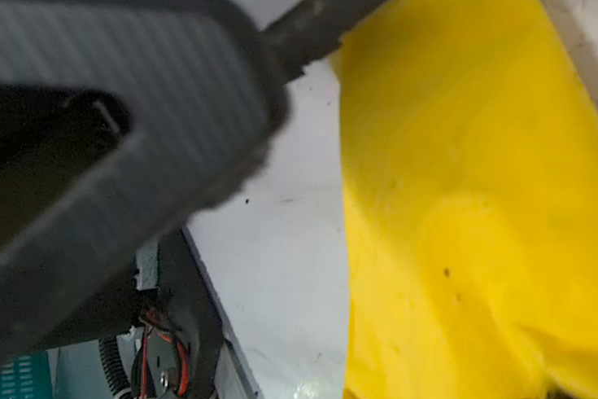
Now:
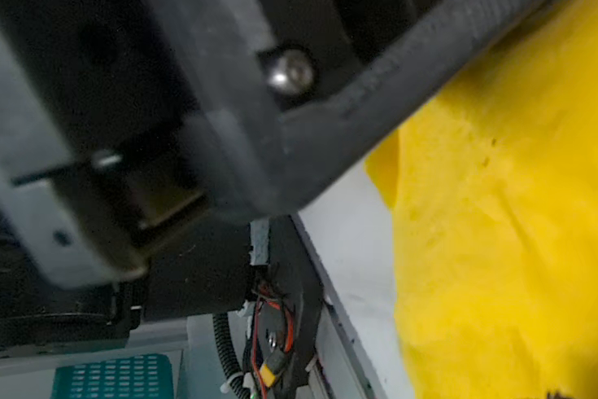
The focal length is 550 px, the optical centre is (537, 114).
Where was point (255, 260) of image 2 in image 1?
[142, 284]
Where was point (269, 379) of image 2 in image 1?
out of view
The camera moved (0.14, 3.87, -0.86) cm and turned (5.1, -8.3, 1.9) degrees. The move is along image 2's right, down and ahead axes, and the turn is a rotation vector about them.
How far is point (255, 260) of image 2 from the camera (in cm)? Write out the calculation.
Match in image 1: (142, 284)
Lens distortion: small, but non-square pixels can throw off triangulation
Depth by eye: about 32.6 cm
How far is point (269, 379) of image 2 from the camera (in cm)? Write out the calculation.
Match in image 1: out of view, so can't triangulate
Depth by eye: about 27.9 cm
